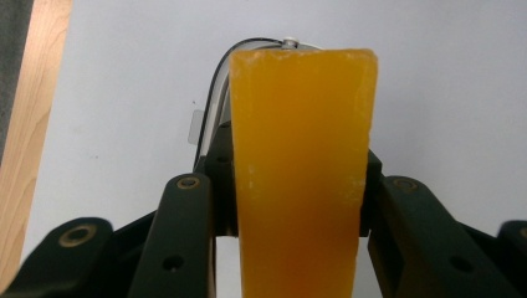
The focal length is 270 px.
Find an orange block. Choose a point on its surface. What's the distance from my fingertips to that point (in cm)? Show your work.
Where the fingertips would meet: pixel (287, 153), depth ~ 11.2 cm
Orange block: pixel (301, 168), depth ~ 7.3 cm
Forward = object depth - fingertip depth = 7.3 - 11.2 = -3.9 cm
Right of the fingertips ~ 0.0 cm
Down from the fingertips ~ 0.3 cm
Total distance = sqrt(forward**2 + right**2 + down**2) = sqrt((-3.9)**2 + 0.0**2 + 0.3**2) = 3.9 cm
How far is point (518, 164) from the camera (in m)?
0.190
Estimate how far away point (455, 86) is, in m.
0.194
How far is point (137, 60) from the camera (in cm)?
22.9
